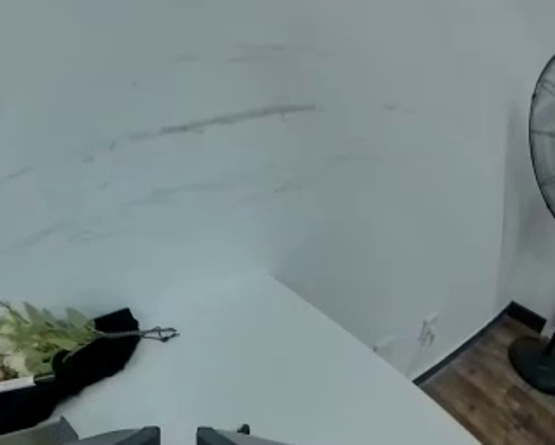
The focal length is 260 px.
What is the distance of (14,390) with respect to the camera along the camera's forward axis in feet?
0.606

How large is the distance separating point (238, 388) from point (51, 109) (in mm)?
493

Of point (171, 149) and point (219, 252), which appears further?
point (219, 252)

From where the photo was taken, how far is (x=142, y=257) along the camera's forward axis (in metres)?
0.412

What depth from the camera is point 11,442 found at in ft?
0.384

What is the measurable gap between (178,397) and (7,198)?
0.413 meters

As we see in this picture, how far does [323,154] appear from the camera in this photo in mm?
574

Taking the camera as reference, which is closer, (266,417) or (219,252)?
(266,417)

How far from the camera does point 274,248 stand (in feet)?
1.791

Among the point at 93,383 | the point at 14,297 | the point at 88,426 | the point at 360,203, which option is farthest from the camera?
the point at 360,203

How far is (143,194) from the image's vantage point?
1.326 feet

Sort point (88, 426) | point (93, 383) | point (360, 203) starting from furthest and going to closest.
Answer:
point (360, 203)
point (93, 383)
point (88, 426)

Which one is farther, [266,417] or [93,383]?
[93,383]

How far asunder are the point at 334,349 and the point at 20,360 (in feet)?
1.492

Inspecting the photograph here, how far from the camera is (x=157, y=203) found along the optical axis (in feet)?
1.371

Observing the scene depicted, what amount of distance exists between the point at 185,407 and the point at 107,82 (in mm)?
488

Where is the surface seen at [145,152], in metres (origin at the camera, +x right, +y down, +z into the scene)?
(-0.202, -0.123, 0.399)

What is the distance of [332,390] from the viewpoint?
0.272 m

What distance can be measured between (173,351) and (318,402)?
217 mm

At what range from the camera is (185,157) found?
0.435 meters

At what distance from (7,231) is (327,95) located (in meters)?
0.644

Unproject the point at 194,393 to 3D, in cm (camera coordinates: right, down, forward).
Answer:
(-8.9, 20.4, 26.0)

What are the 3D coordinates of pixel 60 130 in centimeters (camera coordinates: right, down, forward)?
(-31.5, -17.0, 32.4)
